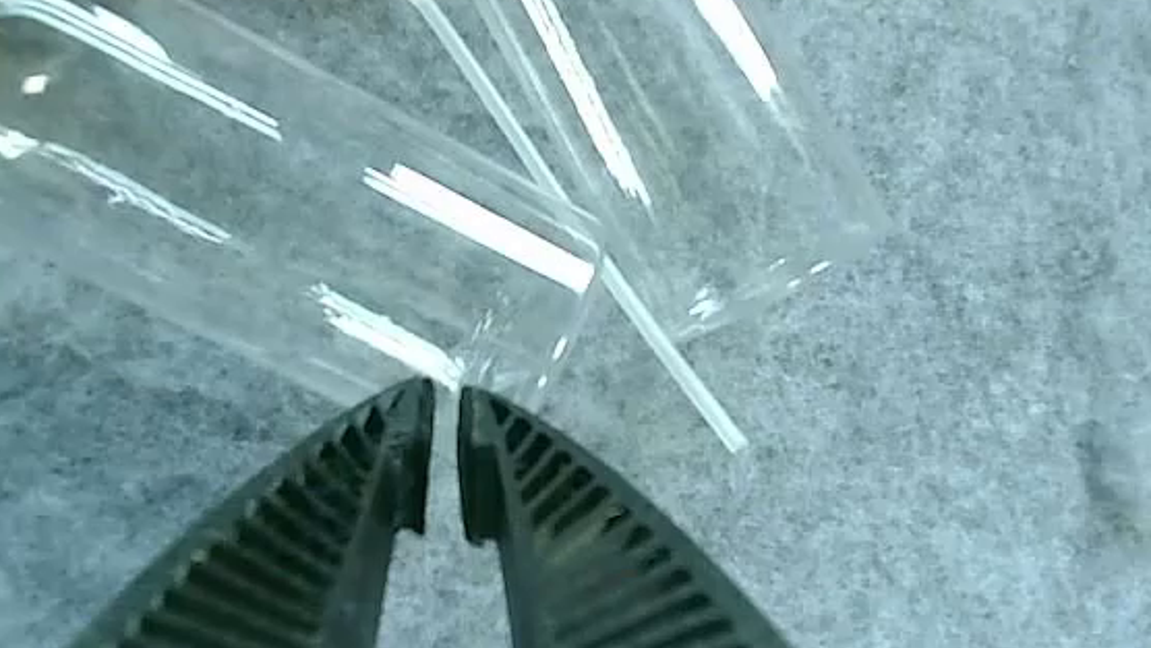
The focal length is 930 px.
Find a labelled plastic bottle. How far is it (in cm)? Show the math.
Location: (71, 104)
Edge pixels: (116, 293), (247, 32)
Size in the image = sqrt((247 - 116)**2 + (293 - 32)**2) = 292 px
True size ~ 4.8 cm
Depth = focal length * true size / size in the image = 930 * 4.8 / 292 = 15.3 cm
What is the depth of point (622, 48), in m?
0.180
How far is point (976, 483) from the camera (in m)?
0.181
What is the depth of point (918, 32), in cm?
20.7
